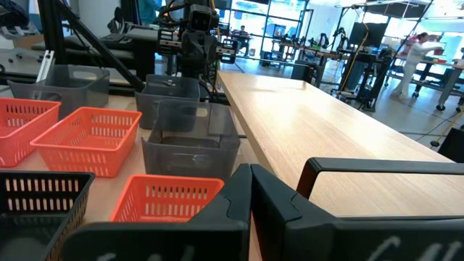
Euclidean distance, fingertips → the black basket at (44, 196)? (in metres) 0.288m
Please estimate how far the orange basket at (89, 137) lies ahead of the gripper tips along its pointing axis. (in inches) 12.8in
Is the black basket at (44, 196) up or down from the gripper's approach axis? down
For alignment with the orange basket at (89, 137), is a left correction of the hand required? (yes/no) yes
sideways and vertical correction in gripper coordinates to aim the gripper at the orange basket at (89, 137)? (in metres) 0.284m to the left; 0.114m down
